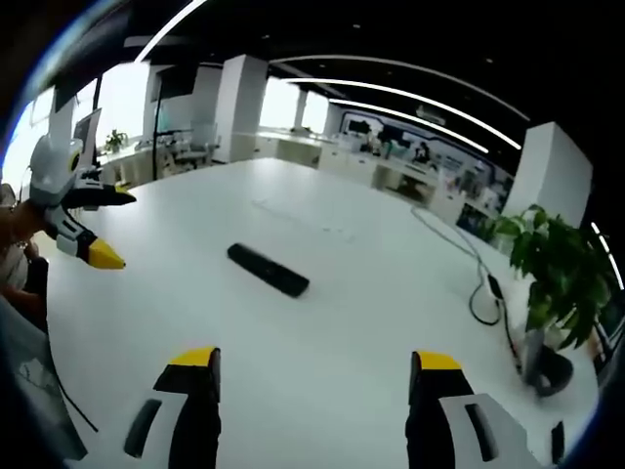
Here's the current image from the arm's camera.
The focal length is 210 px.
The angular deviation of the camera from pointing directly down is 61°.
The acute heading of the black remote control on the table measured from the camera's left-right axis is 30°.
